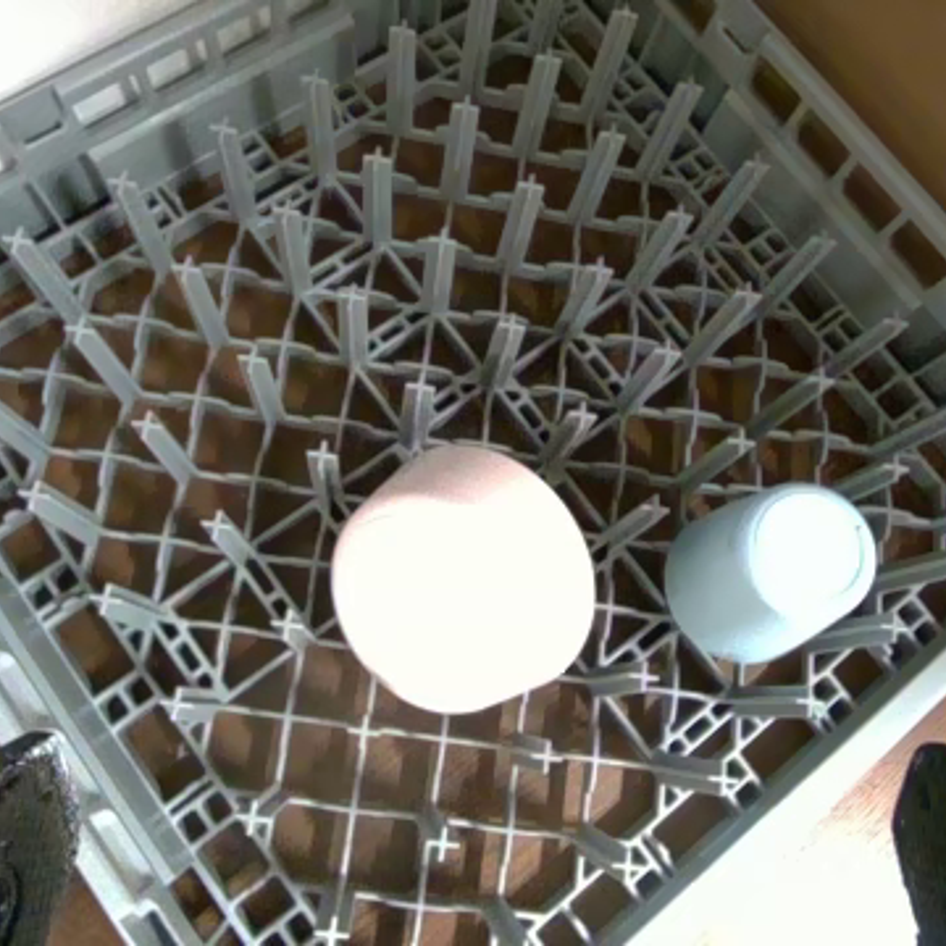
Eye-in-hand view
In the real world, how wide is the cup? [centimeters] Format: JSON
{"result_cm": 6.5}

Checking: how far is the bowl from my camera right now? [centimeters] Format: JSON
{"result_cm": 35.8}

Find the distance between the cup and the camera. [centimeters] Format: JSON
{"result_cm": 34.3}

